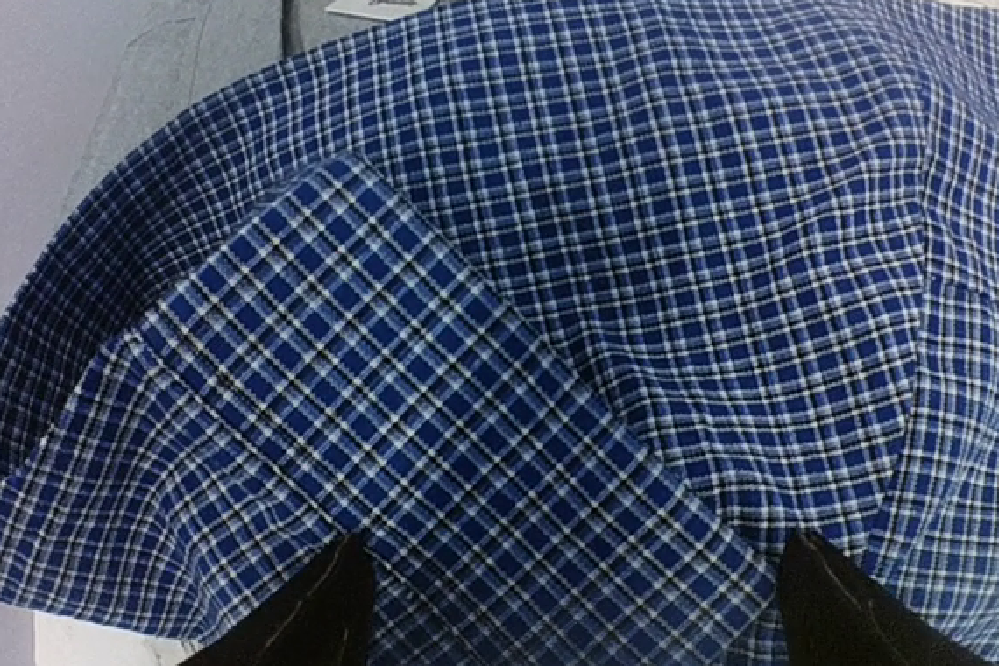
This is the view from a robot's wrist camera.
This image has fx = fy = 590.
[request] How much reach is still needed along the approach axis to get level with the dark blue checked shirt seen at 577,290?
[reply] about 2.2 in
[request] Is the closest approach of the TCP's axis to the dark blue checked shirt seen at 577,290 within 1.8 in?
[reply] yes
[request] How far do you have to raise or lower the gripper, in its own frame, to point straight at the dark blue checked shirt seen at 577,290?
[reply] up 1.1 in
